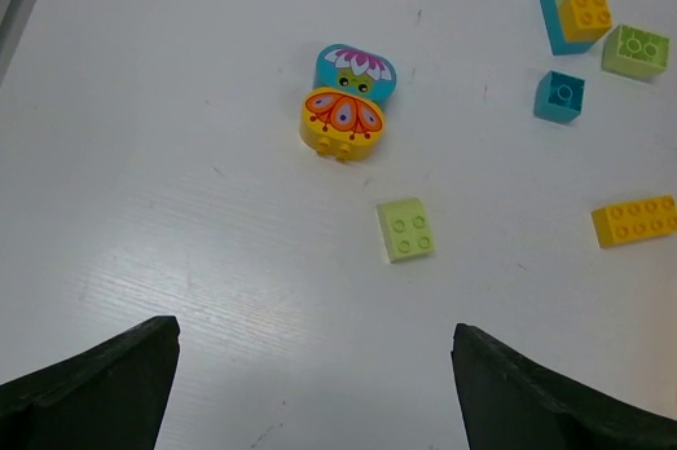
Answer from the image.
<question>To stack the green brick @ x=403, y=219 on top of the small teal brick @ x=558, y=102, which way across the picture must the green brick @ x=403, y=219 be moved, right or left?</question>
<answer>Right.</answer>
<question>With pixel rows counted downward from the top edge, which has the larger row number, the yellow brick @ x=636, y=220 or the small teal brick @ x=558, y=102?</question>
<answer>The yellow brick.</answer>
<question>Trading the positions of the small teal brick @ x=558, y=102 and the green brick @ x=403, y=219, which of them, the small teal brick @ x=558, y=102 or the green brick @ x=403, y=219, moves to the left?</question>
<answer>The small teal brick.</answer>
